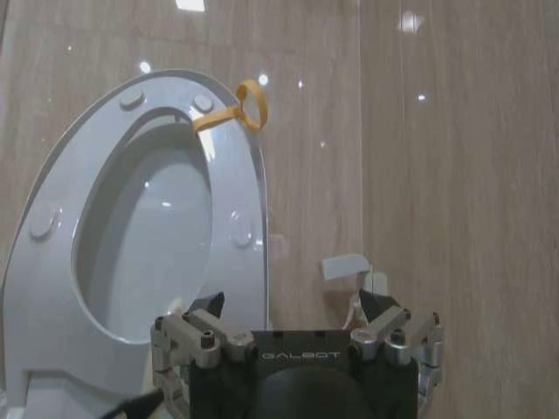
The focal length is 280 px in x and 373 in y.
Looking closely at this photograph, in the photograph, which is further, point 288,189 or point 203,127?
point 288,189

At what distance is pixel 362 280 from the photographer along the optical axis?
2.263 ft

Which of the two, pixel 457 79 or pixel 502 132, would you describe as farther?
pixel 457 79

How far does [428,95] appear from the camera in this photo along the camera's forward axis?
0.529m

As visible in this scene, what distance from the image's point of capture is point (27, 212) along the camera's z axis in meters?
0.432

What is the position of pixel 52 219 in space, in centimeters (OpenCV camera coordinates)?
(-34.7, 0.5, 42.4)

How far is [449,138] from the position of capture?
0.463 metres

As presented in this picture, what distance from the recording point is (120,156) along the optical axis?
489 millimetres

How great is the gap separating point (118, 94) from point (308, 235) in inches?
20.34

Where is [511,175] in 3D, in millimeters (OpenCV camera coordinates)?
(280, -37, 343)

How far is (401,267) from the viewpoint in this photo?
593 mm

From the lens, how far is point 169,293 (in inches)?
18.86

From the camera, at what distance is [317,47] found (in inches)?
35.40

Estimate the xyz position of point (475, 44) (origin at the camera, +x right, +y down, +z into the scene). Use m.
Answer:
(0.285, -0.189, 0.415)

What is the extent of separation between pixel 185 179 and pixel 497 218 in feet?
1.635

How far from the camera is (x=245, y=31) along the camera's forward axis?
0.885 meters

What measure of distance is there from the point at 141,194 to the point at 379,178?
0.551 meters

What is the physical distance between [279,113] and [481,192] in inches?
22.90

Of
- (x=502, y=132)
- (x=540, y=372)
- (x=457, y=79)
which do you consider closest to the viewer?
(x=540, y=372)

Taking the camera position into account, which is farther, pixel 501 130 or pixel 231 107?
pixel 231 107

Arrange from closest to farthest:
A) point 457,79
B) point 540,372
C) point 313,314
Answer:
point 540,372
point 457,79
point 313,314

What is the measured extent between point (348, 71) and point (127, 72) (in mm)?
668

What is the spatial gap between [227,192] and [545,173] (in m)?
0.400
